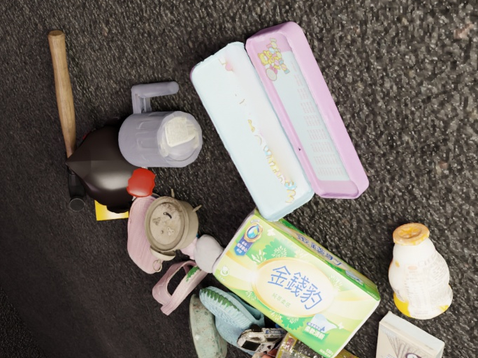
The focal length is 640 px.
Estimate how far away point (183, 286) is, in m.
1.224
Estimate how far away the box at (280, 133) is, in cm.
72.7
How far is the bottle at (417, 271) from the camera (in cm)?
70.7
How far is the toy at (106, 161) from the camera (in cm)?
109.5
